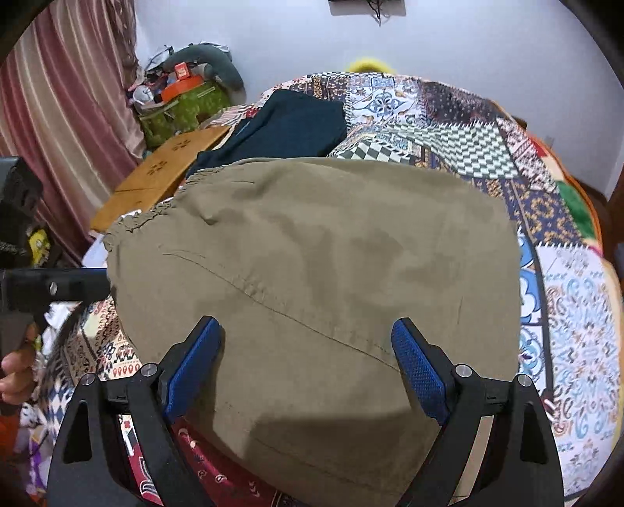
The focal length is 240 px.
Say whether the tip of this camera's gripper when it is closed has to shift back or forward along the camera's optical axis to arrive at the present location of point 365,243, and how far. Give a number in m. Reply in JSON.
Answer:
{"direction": "forward", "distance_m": 0.025}

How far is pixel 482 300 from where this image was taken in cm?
13.5

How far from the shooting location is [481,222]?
0.191 metres

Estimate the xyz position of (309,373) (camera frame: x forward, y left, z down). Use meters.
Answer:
(0.101, -0.003, 0.052)

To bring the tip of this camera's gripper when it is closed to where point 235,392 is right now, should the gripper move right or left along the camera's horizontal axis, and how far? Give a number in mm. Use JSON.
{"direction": "left", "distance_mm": 32}

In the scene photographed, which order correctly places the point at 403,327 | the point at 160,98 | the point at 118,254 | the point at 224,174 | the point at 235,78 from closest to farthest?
the point at 403,327 < the point at 118,254 < the point at 224,174 < the point at 160,98 < the point at 235,78

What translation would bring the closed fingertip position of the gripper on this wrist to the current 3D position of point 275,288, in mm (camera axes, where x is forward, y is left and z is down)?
(4, 17, -20)

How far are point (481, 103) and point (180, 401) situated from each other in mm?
721

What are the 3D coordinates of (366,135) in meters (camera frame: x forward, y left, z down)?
(0.319, -0.093, -0.185)

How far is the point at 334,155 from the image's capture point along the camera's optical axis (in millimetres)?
316

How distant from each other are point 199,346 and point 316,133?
436 mm

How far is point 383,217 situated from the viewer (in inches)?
6.87

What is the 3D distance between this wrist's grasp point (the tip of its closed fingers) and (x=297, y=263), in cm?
3.7

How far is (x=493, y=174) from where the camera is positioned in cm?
29.1

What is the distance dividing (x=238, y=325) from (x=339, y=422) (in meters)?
0.069

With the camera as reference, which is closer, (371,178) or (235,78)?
(371,178)

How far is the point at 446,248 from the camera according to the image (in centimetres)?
16.5

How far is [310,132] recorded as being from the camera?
0.423 m

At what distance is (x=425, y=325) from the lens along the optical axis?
12.3 cm

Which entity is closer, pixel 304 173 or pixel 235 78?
pixel 304 173

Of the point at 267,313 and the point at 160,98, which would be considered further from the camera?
the point at 160,98

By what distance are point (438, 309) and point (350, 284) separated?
0.060 meters

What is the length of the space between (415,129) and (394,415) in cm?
52.6

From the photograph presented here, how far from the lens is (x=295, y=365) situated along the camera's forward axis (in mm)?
104

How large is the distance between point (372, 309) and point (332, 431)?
0.067 meters

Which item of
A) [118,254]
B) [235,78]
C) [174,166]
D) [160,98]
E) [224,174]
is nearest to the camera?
[118,254]

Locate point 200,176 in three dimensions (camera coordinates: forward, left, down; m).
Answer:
(0.217, 0.104, -0.082)
